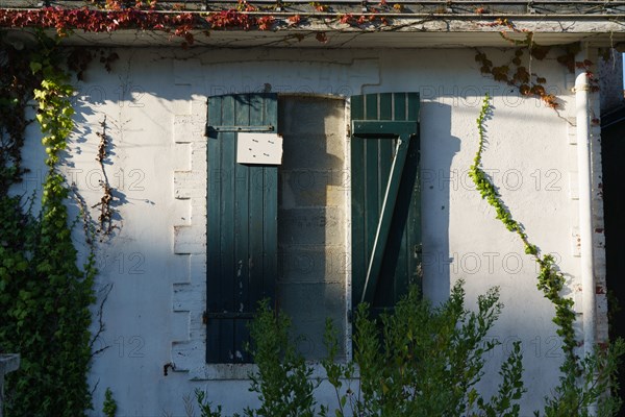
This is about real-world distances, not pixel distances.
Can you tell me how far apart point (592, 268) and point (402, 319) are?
2488 mm

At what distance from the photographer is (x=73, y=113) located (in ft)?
21.5

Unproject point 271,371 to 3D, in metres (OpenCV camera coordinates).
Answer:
(-0.21, 0.81, 4.22)

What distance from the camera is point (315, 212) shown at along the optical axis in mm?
6688

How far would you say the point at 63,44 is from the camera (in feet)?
21.5

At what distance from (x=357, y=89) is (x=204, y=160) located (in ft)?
4.33

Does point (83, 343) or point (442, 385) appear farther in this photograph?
point (83, 343)

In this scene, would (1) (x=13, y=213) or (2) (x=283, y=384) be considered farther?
(1) (x=13, y=213)

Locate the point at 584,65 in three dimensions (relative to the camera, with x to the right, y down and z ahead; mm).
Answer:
(2145, -1128, 6652)

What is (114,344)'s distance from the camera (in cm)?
649

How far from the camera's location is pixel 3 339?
6.24 metres

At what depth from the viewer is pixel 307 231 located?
6.68 meters

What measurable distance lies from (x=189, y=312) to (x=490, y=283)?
2346mm

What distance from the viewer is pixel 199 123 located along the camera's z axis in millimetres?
6574

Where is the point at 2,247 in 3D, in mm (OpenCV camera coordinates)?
(-2316, 292, 6312)

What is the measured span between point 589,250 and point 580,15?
1779 millimetres

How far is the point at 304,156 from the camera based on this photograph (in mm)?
6707

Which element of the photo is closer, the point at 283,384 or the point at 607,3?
the point at 283,384

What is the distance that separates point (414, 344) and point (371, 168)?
5.48 ft

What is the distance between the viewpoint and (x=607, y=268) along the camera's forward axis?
25.3 feet

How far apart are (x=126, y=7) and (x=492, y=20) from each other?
2.70 meters
